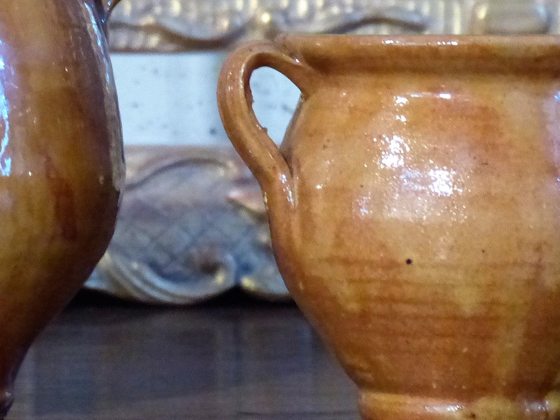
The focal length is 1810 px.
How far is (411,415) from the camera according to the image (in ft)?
1.80

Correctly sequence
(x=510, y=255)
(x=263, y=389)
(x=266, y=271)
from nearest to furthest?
(x=510, y=255)
(x=263, y=389)
(x=266, y=271)

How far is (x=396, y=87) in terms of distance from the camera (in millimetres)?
533

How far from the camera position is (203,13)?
94 centimetres

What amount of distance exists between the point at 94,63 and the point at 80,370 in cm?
16

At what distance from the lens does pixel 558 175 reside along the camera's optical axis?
527mm

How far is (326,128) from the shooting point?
542 mm

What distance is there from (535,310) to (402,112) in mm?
69

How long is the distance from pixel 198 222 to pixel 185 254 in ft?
0.06

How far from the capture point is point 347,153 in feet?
1.75

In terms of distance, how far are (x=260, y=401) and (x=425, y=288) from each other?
0.36 ft

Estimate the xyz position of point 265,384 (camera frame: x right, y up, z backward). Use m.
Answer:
(-0.01, -0.06, -0.66)

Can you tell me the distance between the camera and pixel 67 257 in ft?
1.86

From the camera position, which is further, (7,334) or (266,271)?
(266,271)

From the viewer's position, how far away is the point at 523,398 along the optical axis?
548 mm

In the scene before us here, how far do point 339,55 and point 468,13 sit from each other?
0.43 metres

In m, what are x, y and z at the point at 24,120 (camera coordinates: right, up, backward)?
(-0.08, 0.03, -0.55)

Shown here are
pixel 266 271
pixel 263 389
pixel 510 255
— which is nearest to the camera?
pixel 510 255

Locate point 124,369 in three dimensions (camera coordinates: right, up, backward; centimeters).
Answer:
(-6, -6, -70)

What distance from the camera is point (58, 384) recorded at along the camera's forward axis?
0.65 meters

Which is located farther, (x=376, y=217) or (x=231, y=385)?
(x=231, y=385)

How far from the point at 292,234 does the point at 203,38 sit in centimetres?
41

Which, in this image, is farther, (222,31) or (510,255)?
(222,31)
